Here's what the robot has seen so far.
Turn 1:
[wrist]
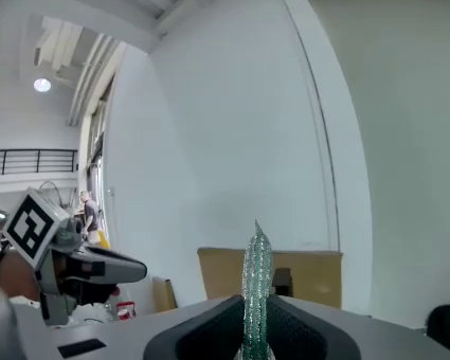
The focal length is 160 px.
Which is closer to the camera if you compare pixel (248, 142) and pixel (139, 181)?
pixel (248, 142)
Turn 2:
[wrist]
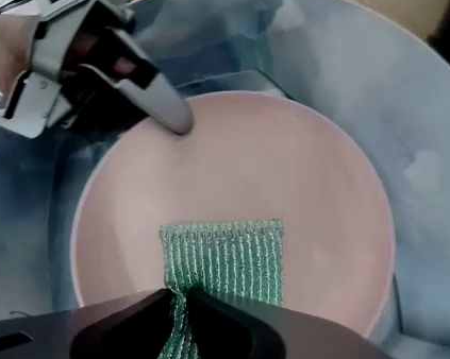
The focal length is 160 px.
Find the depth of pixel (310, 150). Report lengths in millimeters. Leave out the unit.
152
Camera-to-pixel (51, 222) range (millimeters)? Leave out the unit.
110
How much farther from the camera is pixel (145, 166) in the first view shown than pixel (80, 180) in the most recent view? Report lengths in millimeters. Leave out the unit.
968
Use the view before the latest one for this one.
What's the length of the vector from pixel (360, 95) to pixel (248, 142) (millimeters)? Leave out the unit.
498
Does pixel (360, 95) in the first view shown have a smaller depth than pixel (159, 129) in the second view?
No
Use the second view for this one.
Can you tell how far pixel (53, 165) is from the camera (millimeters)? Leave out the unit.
144
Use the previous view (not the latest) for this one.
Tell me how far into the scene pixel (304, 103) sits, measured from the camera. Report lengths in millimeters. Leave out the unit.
490
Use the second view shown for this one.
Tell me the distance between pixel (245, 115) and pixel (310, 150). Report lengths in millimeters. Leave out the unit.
70
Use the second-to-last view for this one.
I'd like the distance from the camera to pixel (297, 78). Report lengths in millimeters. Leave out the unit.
513
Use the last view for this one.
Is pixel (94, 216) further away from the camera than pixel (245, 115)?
No
